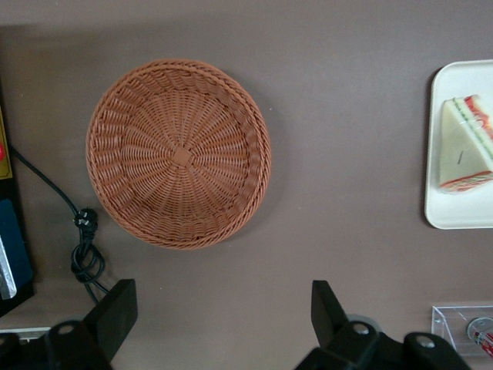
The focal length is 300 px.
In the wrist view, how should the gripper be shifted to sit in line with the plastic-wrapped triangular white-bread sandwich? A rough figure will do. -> 32 cm right, then 5 cm up
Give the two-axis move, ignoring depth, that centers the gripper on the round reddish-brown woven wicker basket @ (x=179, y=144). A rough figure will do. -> 10 cm left, then 7 cm up
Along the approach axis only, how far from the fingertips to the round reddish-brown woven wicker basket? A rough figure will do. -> 35 cm
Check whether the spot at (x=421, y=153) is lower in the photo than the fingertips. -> no
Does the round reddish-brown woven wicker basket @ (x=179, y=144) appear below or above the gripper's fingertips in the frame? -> above
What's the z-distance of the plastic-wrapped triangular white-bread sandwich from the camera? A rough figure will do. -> 42 cm
